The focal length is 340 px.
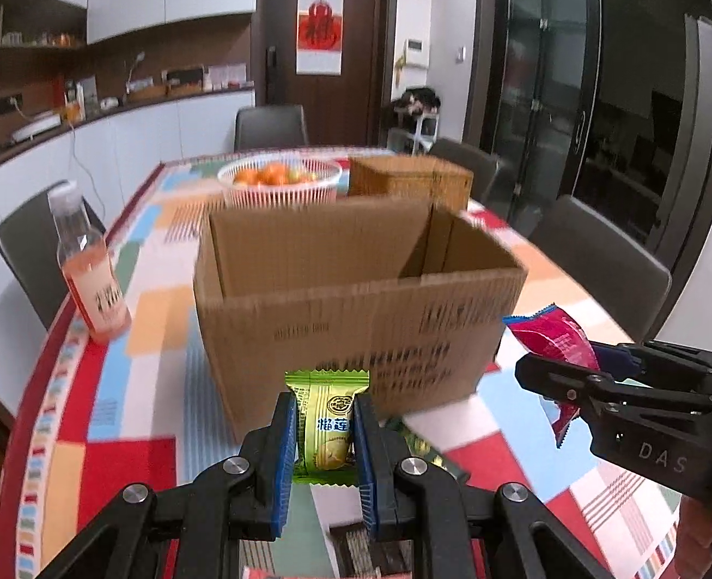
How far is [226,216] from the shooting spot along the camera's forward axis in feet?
0.916

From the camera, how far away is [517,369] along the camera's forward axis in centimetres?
15.7

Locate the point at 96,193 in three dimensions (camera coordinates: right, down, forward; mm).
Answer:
(-1299, -531, 1281)

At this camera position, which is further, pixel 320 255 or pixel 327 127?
pixel 327 127

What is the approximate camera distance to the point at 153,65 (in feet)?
4.928

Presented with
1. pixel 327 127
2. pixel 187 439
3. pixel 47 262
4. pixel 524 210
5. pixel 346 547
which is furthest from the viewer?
pixel 327 127

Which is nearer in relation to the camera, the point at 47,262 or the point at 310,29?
the point at 47,262

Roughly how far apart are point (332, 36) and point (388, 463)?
2.668m

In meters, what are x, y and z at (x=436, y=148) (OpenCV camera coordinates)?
(0.283, -0.486, 1.062)

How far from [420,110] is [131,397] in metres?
2.309

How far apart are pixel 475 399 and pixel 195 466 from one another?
0.274 metres

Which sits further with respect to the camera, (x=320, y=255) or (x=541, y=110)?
(x=541, y=110)

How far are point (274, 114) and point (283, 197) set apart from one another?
131.5 cm

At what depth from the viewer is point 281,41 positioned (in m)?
1.858

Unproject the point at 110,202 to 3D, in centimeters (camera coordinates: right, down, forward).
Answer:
(-136.7, -53.3, 148.7)

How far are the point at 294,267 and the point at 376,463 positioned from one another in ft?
0.887

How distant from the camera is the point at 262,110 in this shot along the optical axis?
156.6 centimetres

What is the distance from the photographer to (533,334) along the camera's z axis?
17.1 centimetres

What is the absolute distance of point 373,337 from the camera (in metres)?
0.213

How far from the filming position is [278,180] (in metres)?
0.593

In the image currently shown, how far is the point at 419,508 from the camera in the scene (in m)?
0.062

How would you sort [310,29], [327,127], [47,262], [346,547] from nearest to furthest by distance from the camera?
[346,547] < [47,262] < [310,29] < [327,127]

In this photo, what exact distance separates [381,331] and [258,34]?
7.598 ft
